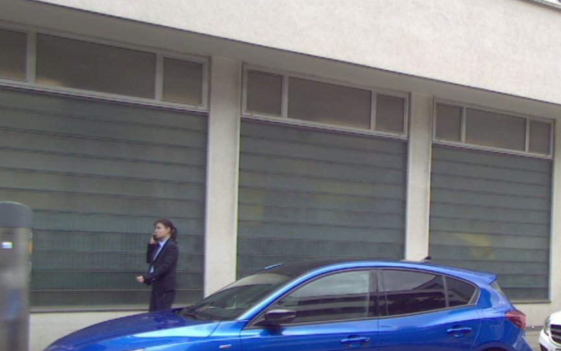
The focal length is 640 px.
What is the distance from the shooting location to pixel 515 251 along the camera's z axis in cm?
1163

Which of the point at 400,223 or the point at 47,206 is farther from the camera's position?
the point at 400,223

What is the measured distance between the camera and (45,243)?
8.46 meters

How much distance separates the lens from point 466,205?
1107 cm

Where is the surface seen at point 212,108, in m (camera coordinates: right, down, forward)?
(-0.92, -0.87, 9.33)

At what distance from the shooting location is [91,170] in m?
8.71

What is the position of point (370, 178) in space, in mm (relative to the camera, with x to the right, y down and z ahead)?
(1481, 40, 10349)

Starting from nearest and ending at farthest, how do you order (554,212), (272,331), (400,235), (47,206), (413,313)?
(272,331) → (413,313) → (47,206) → (400,235) → (554,212)

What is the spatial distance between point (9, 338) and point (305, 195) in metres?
4.79

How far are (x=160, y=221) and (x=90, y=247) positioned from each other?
122cm

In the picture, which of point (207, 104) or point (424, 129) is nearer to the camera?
point (207, 104)

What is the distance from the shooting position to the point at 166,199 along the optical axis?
9097 mm

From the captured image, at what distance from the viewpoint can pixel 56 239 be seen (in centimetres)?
854

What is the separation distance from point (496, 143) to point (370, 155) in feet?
8.98

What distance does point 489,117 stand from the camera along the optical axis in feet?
39.8

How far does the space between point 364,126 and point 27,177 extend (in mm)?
4897

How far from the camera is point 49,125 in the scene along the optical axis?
861 cm

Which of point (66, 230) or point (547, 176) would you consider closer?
point (66, 230)

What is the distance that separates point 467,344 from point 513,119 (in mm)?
7828

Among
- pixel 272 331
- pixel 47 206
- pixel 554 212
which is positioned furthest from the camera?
pixel 554 212

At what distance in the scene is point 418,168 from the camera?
34.9 feet

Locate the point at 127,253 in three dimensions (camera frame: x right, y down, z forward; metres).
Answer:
(-2.03, 1.02, 8.89)

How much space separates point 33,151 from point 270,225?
3302 millimetres
